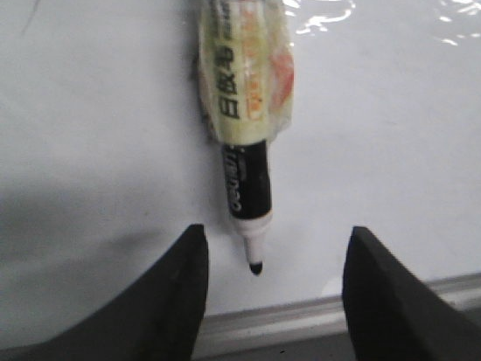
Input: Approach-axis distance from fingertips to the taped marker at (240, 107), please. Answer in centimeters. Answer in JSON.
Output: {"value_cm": 1.9}
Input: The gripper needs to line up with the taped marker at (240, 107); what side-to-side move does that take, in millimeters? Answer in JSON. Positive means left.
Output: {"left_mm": 10}
